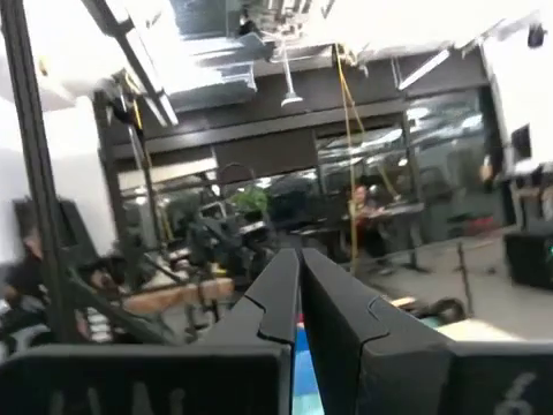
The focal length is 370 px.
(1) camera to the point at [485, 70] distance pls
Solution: 449.2cm
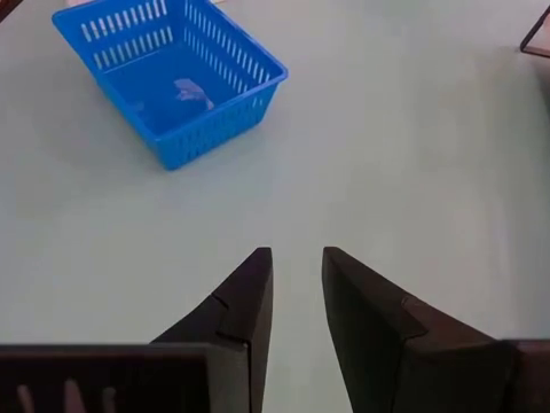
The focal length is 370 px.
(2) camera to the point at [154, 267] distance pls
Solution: 23.7cm
